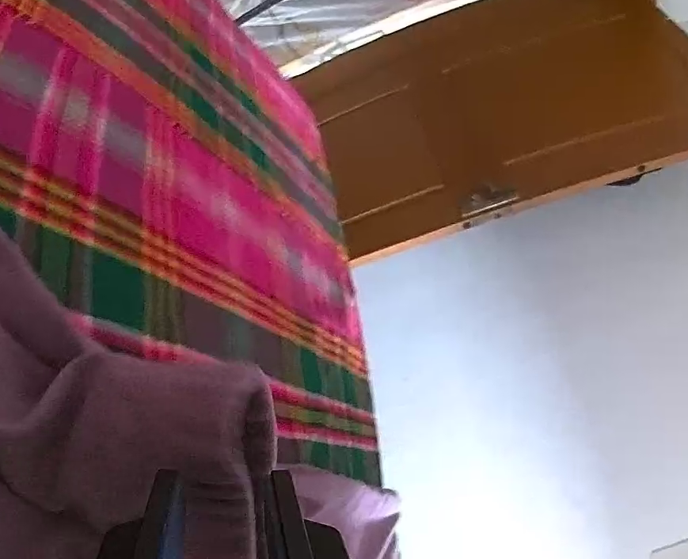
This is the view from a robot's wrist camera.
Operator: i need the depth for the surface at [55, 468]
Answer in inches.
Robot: 4.2 inches.
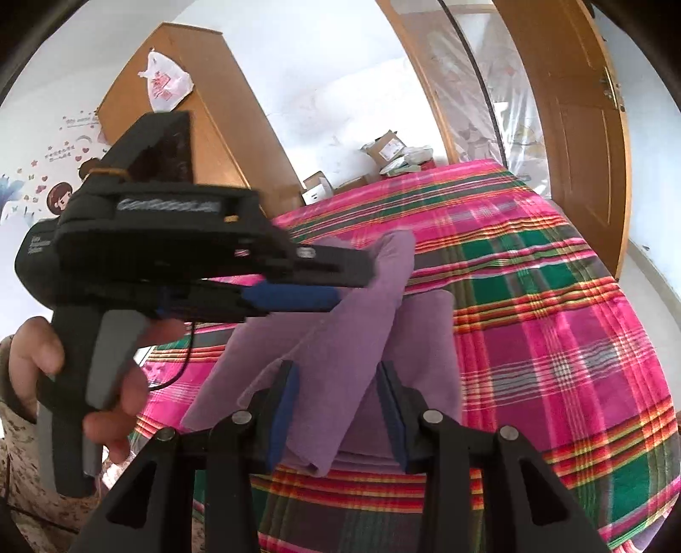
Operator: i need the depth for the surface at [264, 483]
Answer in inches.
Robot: 6.5 inches.
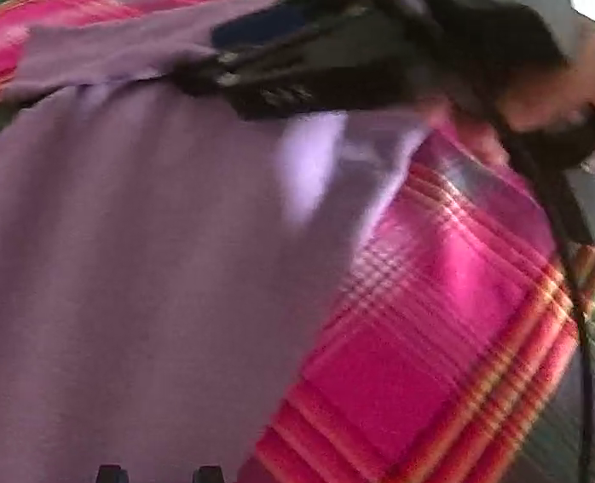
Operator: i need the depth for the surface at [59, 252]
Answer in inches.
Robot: 6.6 inches.
